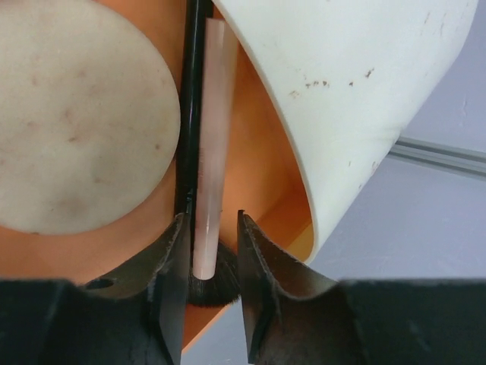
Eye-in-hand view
the round cream compact at <47, 117> lateral offset from jaws: 5.8 cm to the left
sideways alignment to the pale pink stick at <219, 66>: 0.3 cm to the right
the round cream compact at <47, 117> distance along gripper axis: 0.9 cm
jaw tip to the black brush at <215, 292> distance: 6.2 cm
